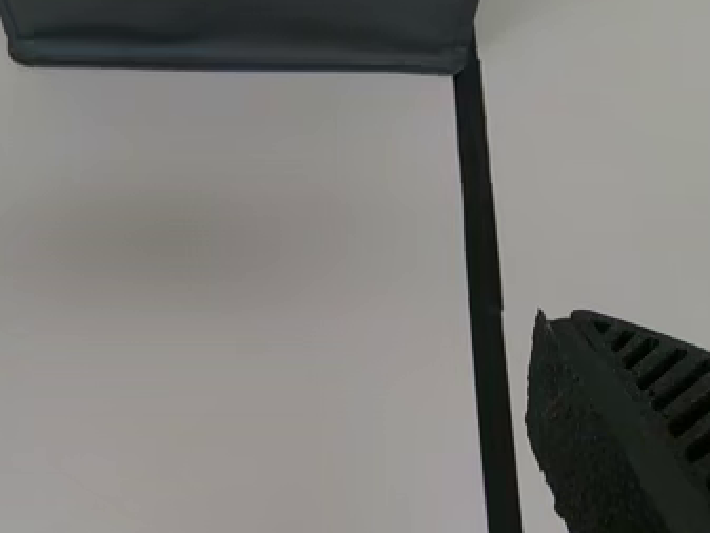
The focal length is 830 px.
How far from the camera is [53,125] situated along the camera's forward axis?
0.510m

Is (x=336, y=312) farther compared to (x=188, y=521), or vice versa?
(x=336, y=312)

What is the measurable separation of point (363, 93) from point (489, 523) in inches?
10.77

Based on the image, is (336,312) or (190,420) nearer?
(190,420)

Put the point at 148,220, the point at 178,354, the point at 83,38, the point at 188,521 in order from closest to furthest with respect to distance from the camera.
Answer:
the point at 188,521 → the point at 178,354 → the point at 148,220 → the point at 83,38

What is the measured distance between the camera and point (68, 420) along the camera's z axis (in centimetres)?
43.1

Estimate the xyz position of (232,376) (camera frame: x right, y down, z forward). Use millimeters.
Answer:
(-67, 60, 448)

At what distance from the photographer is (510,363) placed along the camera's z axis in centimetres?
46.2

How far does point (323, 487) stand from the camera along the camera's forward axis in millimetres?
426

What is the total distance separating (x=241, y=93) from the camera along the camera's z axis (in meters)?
0.529

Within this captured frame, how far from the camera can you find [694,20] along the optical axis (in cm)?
57.8

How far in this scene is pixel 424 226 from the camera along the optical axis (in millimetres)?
496

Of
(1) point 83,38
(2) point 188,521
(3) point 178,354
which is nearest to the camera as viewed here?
(2) point 188,521

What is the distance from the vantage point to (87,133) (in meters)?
0.509

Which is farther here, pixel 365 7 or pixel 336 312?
pixel 365 7

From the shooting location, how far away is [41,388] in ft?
1.434

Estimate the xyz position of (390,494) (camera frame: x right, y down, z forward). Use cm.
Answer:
(1.8, 11.7, 42.6)

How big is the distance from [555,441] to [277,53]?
457 millimetres

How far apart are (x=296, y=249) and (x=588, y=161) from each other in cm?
19.2

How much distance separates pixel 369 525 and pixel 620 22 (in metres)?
0.376

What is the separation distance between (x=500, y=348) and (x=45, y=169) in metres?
0.291

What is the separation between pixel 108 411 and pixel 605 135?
34.4 cm

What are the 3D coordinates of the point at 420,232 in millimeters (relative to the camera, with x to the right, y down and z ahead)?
(38, -20, 494)
